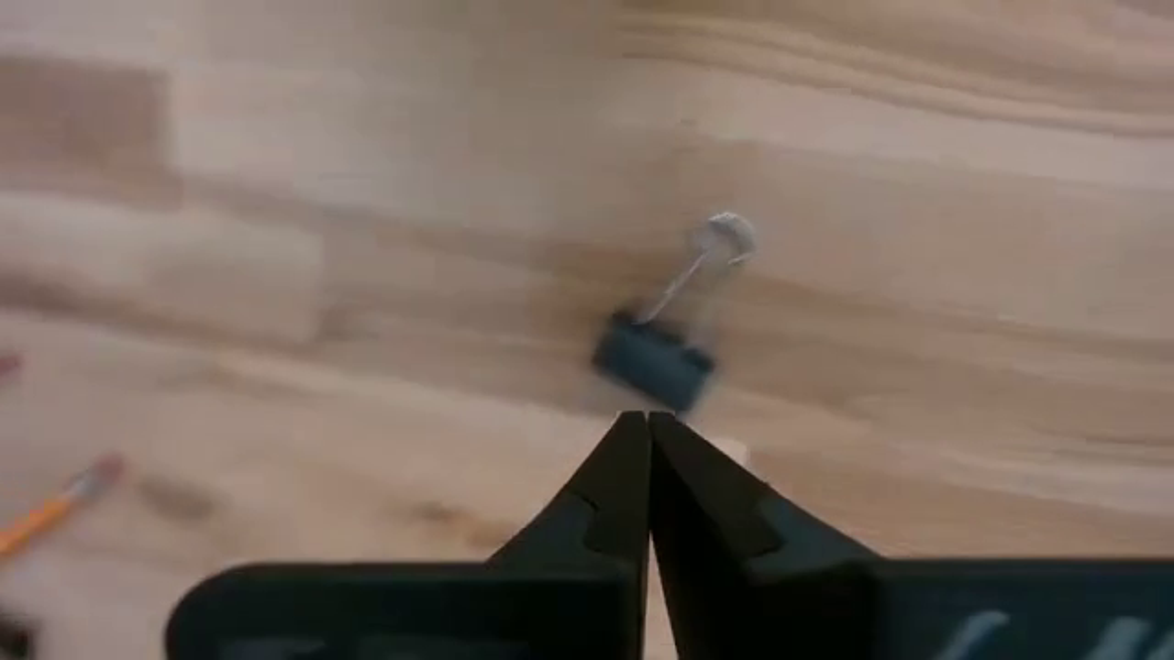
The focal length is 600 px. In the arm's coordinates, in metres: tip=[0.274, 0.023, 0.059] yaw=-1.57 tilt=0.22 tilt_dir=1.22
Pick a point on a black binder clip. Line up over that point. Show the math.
Black binder clip: pixel (655, 360)
Going straight down, the gripper lands at: (683, 327)
Gap right in the image ≈ -0.007 m
Gap up in the image ≈ -0.008 m
Image right, in the arm's axes = (cos(yaw), sin(yaw)) = (cos(-1.57), sin(-1.57)) = (0.001, -1.000)
Image up, in the arm's axes = (-sin(yaw), cos(yaw)) = (1.000, 0.001)
Move = gap right × image right + gap up × image up = -0.007 × (0.001, -1.000) + (-0.008) × (1.000, 0.001) = (-0.008, 0.007) m
Target = tip + move = (0.274, 0.023) + (-0.008, 0.007) = (0.266, 0.030) m
Length of the move = √((-0.008)² + 0.007²) = 0.011 m
Lined up before moving (within 0.02 m)? 0.011 < 0.02, so yes
